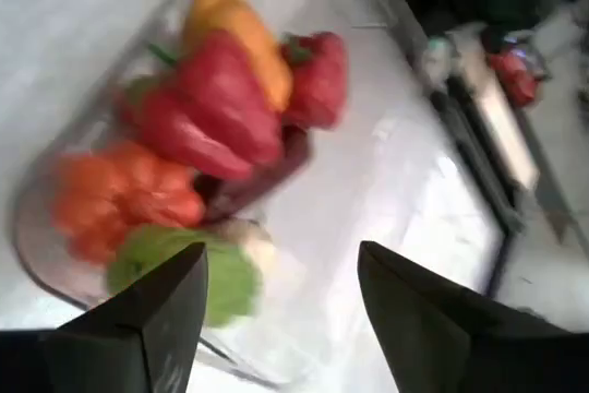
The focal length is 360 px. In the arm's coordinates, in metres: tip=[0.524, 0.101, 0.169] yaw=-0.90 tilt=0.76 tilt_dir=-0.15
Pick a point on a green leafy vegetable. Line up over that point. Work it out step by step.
Green leafy vegetable: at (153, 245)
Going straight down, the gripper lands at: (125, 251)
Error right in the picture ≈ -0.012 m (as if seen from straight overhead; perspective puts the point's pixel right of the landing spot)
Error up in the picture ≈ 0.004 m
Picture right, in the arm's axes = (cos(yaw), sin(yaw)) = (cos(-0.90), sin(-0.90)) = (0.622, -0.783)
Picture up, in the arm's axes = (-sin(yaw), cos(yaw)) = (0.783, 0.622)
Move = error right * picture right + error up * picture up = -0.012 * (0.622, -0.783) + 0.004 * (0.783, 0.622) = (-0.004, 0.012) m
Goal = tip + move = (0.524, 0.101) + (-0.004, 0.012) = (0.520, 0.113) m
Length of the move = sqrt((-0.004)^2 + 0.012^2) = 0.013 m
Lined up already (within 0.02 m)? 0.013 < 0.02, so yes
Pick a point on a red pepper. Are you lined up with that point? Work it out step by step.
Red pepper: at (315, 52)
Going straight down, the gripper lands at: (125, 251)
Error right in the picture ≈ 0.123 m
Error up in the picture ≈ 0.158 m
Picture right, in the arm's axes = (cos(yaw), sin(yaw)) = (cos(-0.90), sin(-0.90)) = (0.622, -0.783)
Picture up, in the arm's axes = (-sin(yaw), cos(yaw)) = (0.783, 0.622)
Move = error right * picture right + error up * picture up = 0.123 * (0.622, -0.783) + 0.158 * (0.783, 0.622) = (0.200, 0.002) m
Goal = tip + move = (0.524, 0.101) + (0.200, 0.002) = (0.724, 0.103) m
Length of the move = sqrt(0.200^2 + 0.002^2) = 0.200 m
Lined up (within 0.02 m)? 0.200 >= 0.02, so no
